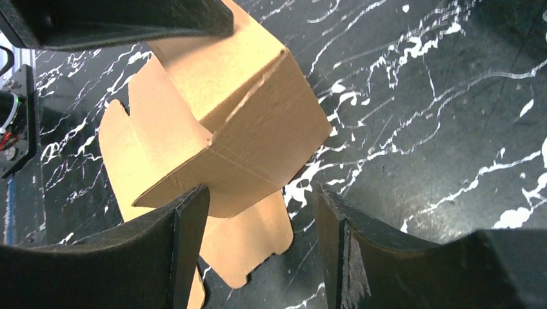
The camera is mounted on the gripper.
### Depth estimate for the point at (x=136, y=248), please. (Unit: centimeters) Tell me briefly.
The camera is separated from the point at (x=136, y=248) by 7 centimeters.

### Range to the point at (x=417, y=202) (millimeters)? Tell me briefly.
The range from the camera to the point at (x=417, y=202) is 161 millimeters.

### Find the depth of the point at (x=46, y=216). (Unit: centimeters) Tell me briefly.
Relative to the camera, the point at (x=46, y=216) sits at a depth of 32 centimeters.

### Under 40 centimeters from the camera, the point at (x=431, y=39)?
Yes.

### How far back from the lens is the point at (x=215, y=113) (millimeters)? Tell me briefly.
In this image, the depth of the point at (x=215, y=113) is roughly 122 millimeters.

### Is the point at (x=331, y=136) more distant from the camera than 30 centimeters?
No.

